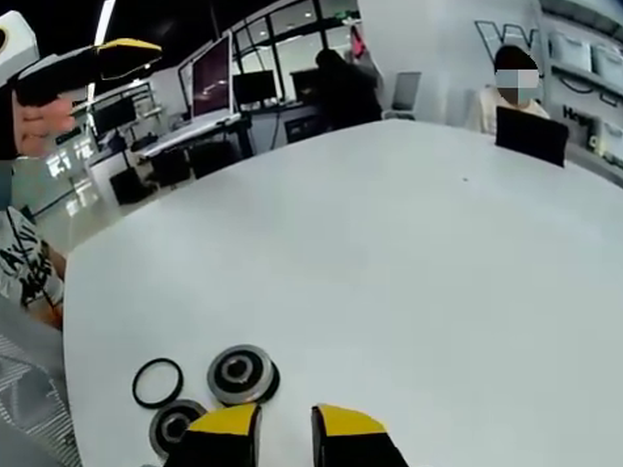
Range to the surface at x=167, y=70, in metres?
4.214 m
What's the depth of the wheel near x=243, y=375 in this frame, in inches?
5.6 in
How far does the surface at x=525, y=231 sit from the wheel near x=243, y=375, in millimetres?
348 mm
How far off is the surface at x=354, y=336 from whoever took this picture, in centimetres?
18.3 cm
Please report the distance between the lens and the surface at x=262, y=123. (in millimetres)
1980 mm
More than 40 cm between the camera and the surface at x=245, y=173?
Yes
